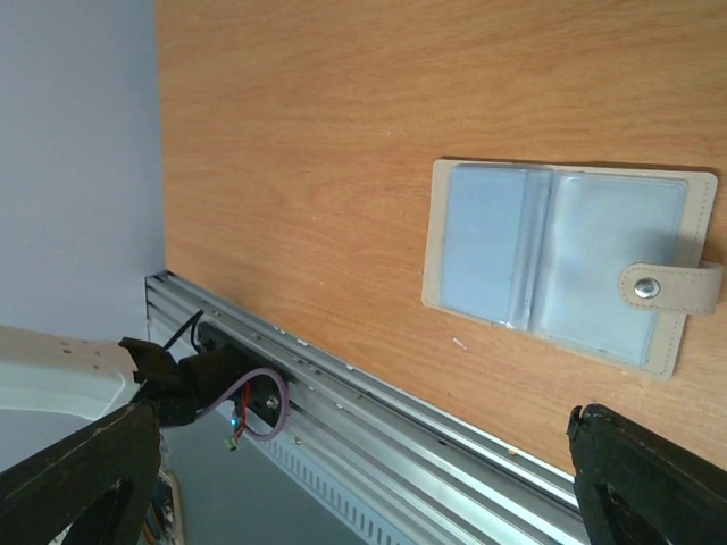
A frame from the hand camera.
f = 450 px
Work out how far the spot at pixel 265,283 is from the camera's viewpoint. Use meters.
About 0.492 meters.
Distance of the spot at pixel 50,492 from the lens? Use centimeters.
Close to 6.4 centimeters.
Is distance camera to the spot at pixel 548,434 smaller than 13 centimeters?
no
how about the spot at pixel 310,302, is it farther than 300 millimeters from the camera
yes
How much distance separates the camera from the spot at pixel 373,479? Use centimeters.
Roughly 39.8 centimeters.
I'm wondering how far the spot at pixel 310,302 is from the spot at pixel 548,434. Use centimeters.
Roughly 24.1 centimeters in a straight line.
